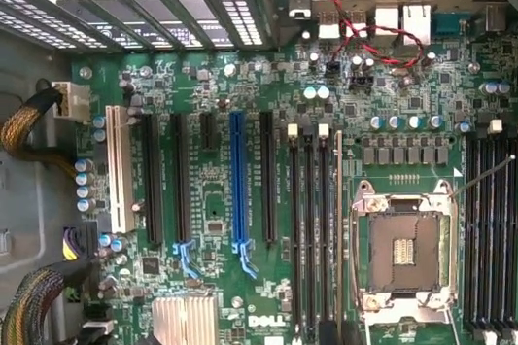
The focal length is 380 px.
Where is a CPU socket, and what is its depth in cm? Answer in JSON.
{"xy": [402, 253], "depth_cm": 27.6}
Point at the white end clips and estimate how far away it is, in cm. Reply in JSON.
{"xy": [293, 130], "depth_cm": 25.2}
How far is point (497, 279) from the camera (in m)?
0.274
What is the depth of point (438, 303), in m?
0.275
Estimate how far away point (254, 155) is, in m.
0.272
